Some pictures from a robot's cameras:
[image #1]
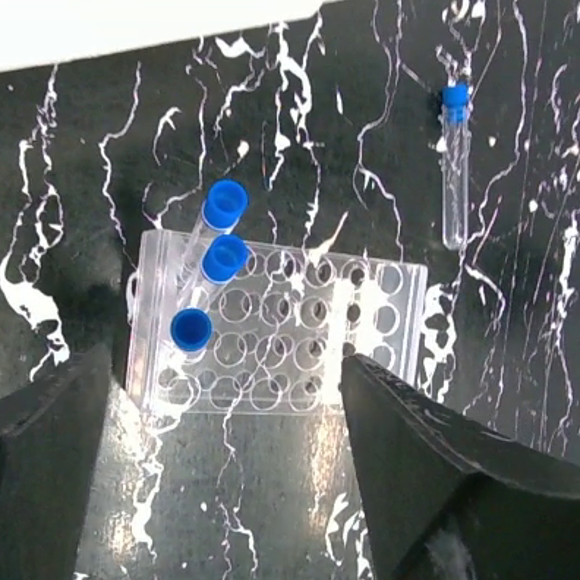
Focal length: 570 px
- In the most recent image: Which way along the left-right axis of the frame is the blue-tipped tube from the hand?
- right
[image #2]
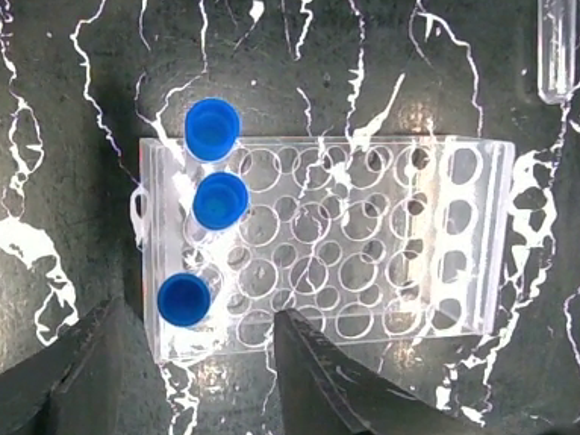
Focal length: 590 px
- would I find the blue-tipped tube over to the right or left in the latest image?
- left
